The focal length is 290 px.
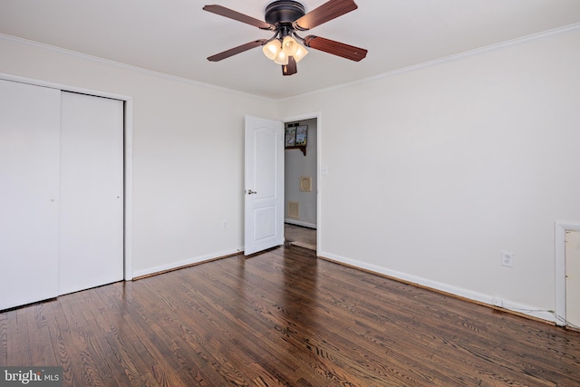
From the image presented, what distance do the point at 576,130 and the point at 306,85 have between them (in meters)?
2.74

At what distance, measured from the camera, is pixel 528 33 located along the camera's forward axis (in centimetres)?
241

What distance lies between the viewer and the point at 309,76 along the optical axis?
3.48 m

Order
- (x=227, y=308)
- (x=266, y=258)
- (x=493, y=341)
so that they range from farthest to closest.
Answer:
1. (x=266, y=258)
2. (x=227, y=308)
3. (x=493, y=341)

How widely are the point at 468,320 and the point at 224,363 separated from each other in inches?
79.1

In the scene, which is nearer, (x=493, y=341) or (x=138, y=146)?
(x=493, y=341)

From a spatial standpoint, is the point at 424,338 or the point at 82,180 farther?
the point at 82,180

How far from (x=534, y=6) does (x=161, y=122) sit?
11.7 ft

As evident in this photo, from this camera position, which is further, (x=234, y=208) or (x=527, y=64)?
(x=234, y=208)

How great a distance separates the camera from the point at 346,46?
1.98 metres

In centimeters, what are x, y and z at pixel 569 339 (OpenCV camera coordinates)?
(210, 109, 219)

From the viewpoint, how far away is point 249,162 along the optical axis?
4199mm

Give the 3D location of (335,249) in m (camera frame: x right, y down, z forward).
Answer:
(0.63, 0.77, 4.01)

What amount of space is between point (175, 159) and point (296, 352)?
8.72 feet

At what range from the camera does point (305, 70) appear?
10.7ft

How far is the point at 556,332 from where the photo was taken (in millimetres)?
2287

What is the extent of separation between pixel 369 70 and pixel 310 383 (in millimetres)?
3034

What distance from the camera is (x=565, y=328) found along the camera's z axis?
92.0 inches

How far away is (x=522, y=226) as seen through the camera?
257 centimetres

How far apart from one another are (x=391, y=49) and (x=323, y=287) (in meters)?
2.45

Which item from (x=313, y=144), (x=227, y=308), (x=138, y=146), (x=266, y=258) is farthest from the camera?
(x=313, y=144)

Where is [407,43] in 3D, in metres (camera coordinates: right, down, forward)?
(1.04, -1.33, 2.58)

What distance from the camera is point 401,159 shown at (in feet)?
10.9
